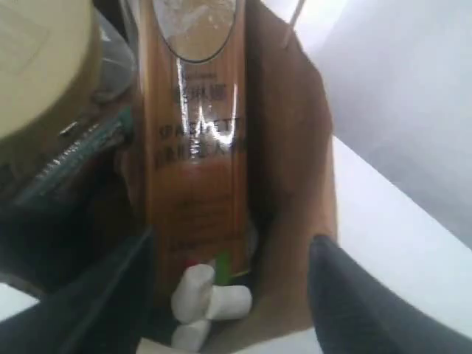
1. If you stood in front of the camera facing into its lens, which hand would be on the side of the nut jar near (37, 66): right or left? Return JSON.
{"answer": "right"}
2. If a sideways scanning beam hits the nut jar near (37, 66) after the spaghetti packet near (195, 147), is it travelling toward the right or left? Return JSON.
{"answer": "left"}
3. Working up from the photo's lower edge, would the spaghetti packet near (195, 147) be met sooner than the nut jar near (37, 66)? Return JSON.
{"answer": "yes"}
